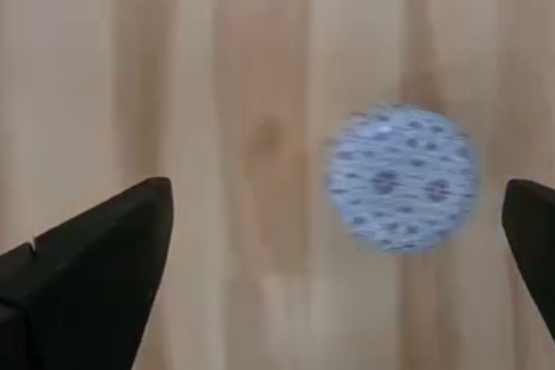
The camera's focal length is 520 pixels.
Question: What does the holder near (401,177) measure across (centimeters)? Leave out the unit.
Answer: 6.5

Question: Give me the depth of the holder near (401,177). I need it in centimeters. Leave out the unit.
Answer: 21.9

